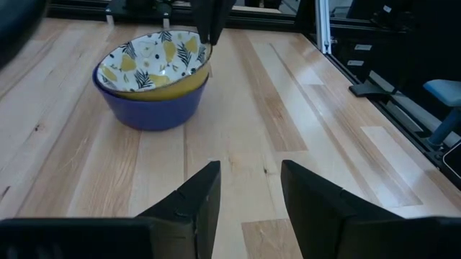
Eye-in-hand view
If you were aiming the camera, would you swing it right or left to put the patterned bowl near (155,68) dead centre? left
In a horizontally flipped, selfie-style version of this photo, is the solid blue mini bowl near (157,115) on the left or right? right
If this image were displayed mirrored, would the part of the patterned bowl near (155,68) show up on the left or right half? right
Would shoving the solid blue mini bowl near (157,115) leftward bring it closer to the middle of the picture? no
